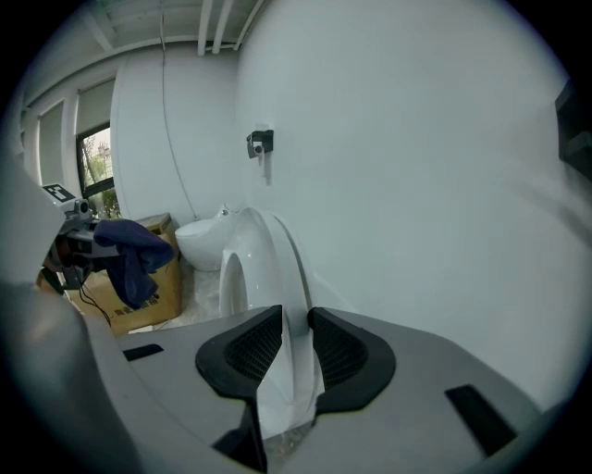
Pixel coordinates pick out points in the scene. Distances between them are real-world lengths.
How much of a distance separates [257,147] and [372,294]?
2.717 feet

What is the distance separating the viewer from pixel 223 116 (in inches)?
46.35

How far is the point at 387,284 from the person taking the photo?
31.4cm

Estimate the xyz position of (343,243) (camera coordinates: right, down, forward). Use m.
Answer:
(0.144, 0.013, 0.420)

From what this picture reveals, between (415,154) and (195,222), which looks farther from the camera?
(195,222)

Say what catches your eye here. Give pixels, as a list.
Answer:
- raised toilet seat (264, 251)

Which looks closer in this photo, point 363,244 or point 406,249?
point 406,249

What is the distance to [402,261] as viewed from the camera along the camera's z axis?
27.1 centimetres

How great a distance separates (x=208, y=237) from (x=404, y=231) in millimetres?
1289

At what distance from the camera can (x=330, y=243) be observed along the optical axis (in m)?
0.471

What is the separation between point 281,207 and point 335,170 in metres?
0.402

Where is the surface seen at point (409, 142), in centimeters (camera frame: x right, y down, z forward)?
(22.1, -19.1, 19.8)

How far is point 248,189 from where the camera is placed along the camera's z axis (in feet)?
4.066

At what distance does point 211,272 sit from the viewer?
120.6 centimetres

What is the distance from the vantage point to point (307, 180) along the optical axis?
1.635 feet

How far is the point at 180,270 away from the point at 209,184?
1.010m

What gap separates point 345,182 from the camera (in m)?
0.361

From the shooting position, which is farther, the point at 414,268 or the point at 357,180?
the point at 357,180
